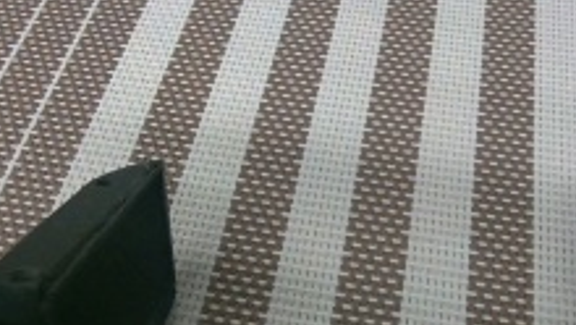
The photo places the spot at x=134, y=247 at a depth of seventy-eight millimetres.
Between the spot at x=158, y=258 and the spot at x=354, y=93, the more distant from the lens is the spot at x=354, y=93.
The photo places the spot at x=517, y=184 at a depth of one hundred six millimetres.
